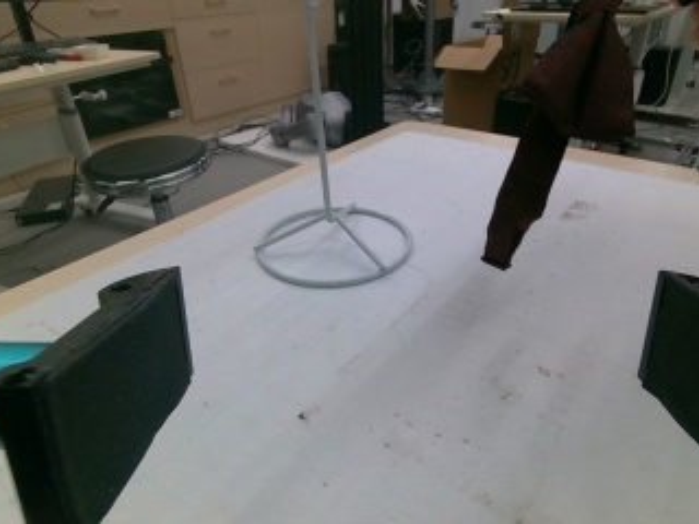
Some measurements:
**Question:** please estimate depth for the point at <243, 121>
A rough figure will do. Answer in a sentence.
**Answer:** Along the camera's viewing axis, the point at <243, 121> is 3.0 m out.

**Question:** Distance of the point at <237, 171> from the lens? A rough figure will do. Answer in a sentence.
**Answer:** Looking through the camera, the point at <237, 171> is about 2.4 m away.

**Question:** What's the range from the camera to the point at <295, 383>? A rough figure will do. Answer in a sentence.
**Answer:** The point at <295, 383> has a depth from the camera of 0.3 m.

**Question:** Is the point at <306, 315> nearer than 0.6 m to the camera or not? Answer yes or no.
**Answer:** Yes.

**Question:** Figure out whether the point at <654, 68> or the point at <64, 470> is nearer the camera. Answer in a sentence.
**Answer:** For the point at <64, 470> versus the point at <654, 68>, closer to the camera is the point at <64, 470>.

